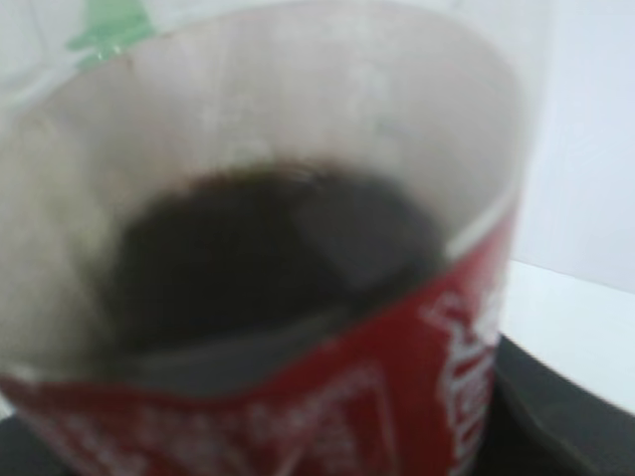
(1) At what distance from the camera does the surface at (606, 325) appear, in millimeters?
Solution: 367 mm.
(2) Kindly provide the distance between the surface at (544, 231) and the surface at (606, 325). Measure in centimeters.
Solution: 8.3 cm.
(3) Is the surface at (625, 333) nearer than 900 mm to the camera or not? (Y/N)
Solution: Y.
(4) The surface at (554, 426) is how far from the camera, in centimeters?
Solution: 6.5 cm.
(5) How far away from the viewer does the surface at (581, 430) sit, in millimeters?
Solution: 64 mm.
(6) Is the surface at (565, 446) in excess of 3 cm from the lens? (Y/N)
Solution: Y.
